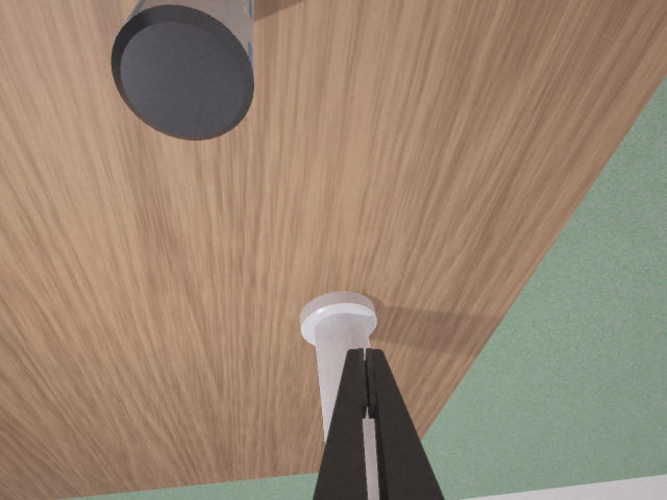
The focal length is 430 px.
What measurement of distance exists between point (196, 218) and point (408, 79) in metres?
0.212

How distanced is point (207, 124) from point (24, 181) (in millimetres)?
244

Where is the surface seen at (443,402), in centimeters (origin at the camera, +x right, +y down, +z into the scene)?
(19.0, 26.3, 73.4)

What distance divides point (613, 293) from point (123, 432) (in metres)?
2.045

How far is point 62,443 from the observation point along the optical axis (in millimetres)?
651

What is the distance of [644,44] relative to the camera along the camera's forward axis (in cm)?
32.0

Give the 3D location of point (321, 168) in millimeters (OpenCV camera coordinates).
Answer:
(-10, -69, 360)

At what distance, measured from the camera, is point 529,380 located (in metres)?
2.482

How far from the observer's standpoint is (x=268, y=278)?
1.473ft

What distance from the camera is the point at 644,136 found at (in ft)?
4.335

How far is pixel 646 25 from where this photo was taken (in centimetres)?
31.0

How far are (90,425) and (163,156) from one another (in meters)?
0.493

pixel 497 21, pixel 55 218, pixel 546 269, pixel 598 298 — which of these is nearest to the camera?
pixel 497 21

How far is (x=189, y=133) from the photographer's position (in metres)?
0.178

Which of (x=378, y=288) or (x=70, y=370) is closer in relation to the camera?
(x=378, y=288)

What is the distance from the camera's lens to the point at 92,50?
0.273m

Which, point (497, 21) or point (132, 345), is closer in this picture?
point (497, 21)
